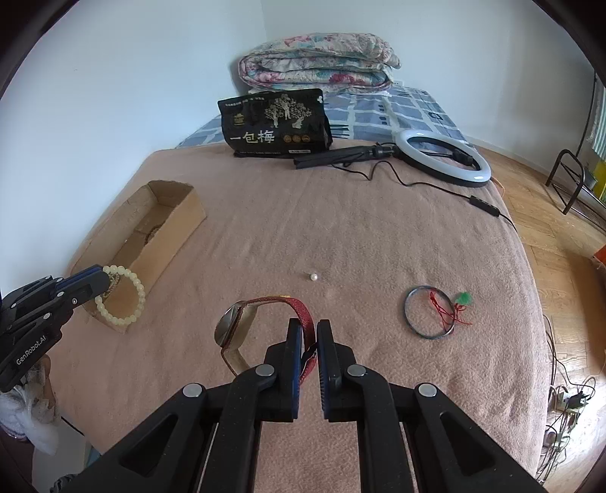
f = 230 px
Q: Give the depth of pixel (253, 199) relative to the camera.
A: Around 15.5 inches
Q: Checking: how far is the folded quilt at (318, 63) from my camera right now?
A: Around 30.1 inches
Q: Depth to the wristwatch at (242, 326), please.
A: Around 5.5 inches
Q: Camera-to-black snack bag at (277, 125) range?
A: Around 16.5 inches
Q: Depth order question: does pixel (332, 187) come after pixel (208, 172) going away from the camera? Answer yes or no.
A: No
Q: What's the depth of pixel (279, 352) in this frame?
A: Around 3.5 inches
